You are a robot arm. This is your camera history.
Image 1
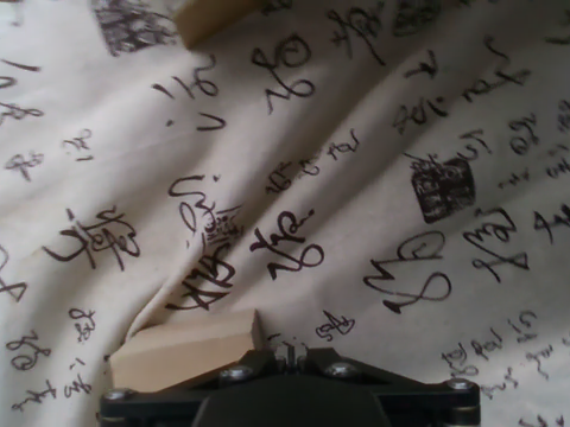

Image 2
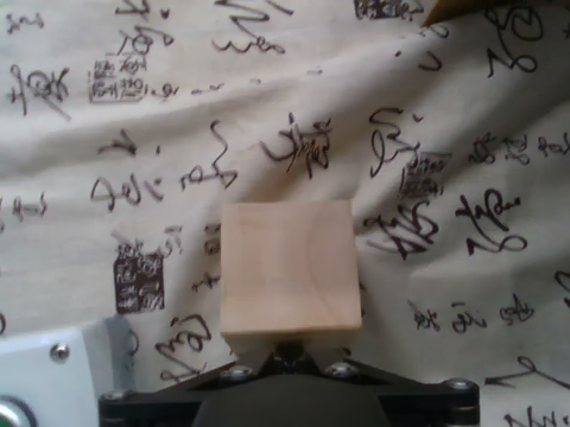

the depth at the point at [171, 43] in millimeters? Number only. 308
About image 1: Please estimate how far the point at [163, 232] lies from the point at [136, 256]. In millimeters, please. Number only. 19
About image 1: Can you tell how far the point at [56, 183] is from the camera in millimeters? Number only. 285
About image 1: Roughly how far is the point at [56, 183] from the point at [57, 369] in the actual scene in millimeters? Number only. 98
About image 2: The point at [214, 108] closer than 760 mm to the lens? yes
